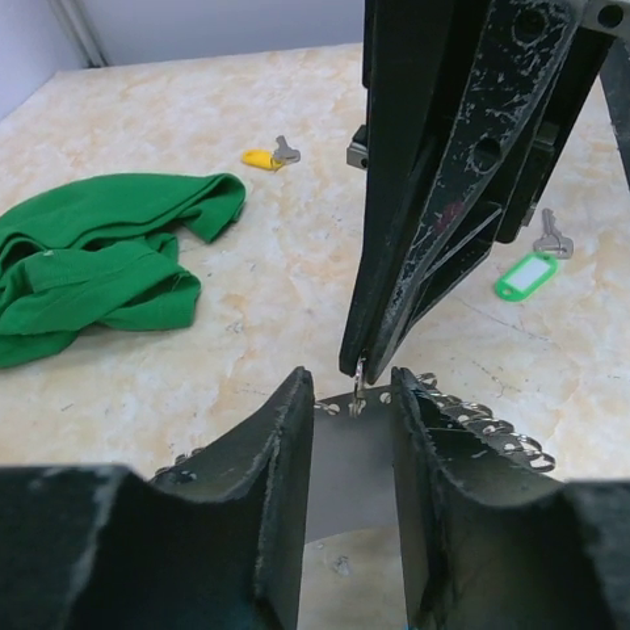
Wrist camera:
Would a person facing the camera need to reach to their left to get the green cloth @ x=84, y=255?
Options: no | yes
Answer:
no
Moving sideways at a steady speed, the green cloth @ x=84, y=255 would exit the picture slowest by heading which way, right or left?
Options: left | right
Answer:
right
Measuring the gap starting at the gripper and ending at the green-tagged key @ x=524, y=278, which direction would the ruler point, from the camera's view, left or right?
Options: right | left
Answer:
right
